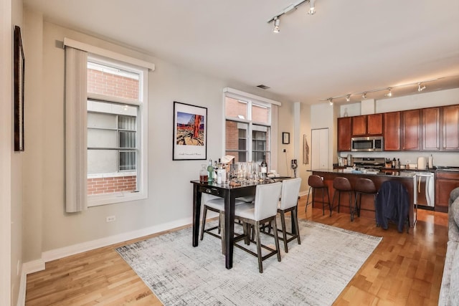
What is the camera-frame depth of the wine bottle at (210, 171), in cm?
303.9
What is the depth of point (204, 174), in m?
3.029
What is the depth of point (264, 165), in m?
3.443
